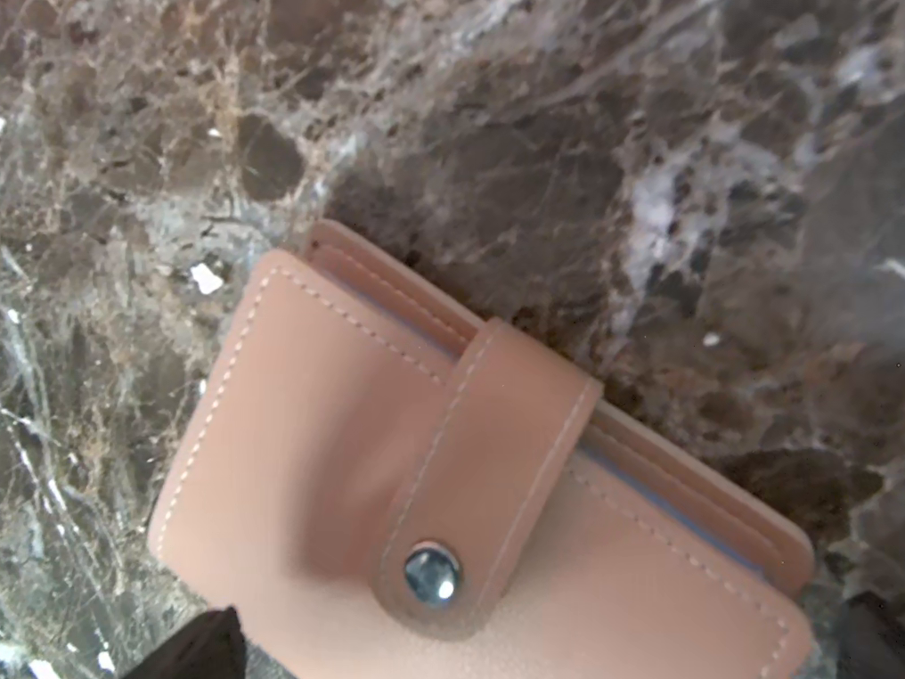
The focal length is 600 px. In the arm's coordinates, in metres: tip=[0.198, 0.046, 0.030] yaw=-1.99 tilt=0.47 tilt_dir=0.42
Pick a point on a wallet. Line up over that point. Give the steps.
Wallet: pixel (492, 565)
Where the gripper would land: (538, 626)
Gap right in the image ≈ -0.006 m
Gap up in the image ≈ 0.011 m
Image right, in the arm's axes = (cos(yaw), sin(yaw)) = (cos(-1.99), sin(-1.99)) = (-0.407, -0.913)
Image up, in the arm's axes = (-sin(yaw), cos(yaw)) = (0.913, -0.407)
Move = gap right × image right + gap up × image up = -0.006 × (-0.407, -0.913) + 0.011 × (0.913, -0.407) = (0.012, 0.001) m
Goal = tip + move = (0.198, 0.046) + (0.012, 0.001) = (0.210, 0.047) m
Distance to move = √(0.012² + 0.001²) = 0.012 m
Lined up before the move (within 0.02 m)? 0.012 < 0.02, so yes
